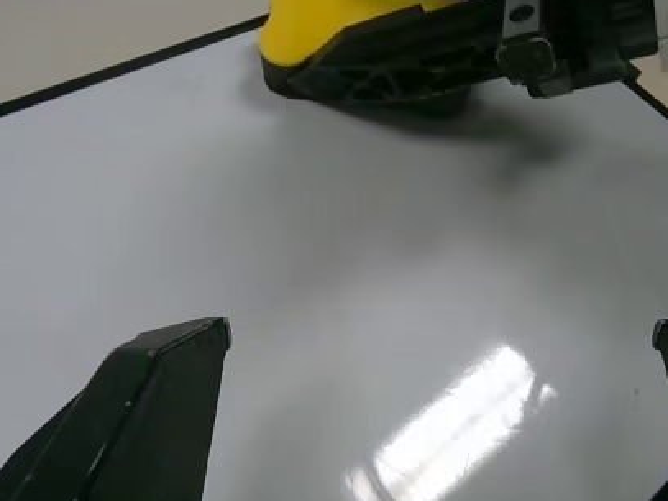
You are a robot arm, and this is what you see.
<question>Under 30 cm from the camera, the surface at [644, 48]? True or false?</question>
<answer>True</answer>
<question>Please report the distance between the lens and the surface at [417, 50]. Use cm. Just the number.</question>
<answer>18.5</answer>
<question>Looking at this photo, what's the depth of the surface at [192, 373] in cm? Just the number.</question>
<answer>8.8</answer>
